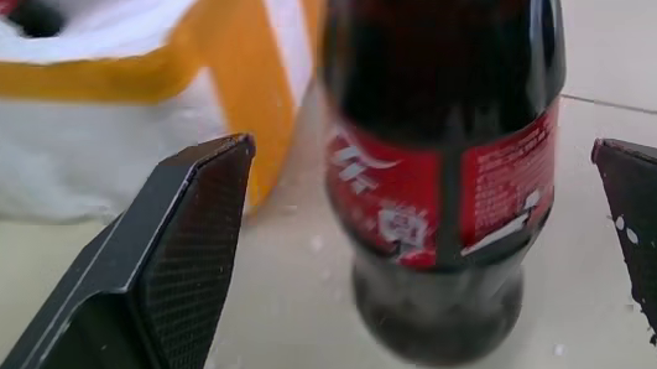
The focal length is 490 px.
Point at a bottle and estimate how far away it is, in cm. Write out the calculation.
Pixel: (453, 154)
Edges: (326, 97), (557, 97)
Apparent span = 557 - 326 = 231 px
Real span ~ 4.7 cm
Depth = focal length * real span / apparent span = 490 * 4.7 / 231 = 10.0 cm
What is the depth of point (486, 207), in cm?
10.3
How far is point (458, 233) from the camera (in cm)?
10.6
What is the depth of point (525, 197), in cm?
10.5
